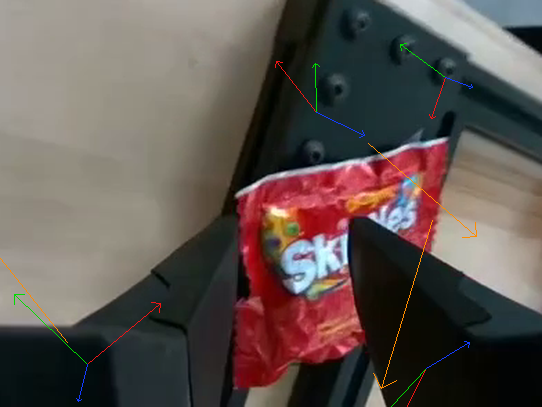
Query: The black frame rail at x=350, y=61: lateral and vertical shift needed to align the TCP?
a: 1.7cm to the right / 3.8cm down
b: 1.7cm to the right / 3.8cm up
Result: b
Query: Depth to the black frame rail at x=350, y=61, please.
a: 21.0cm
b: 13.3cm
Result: b
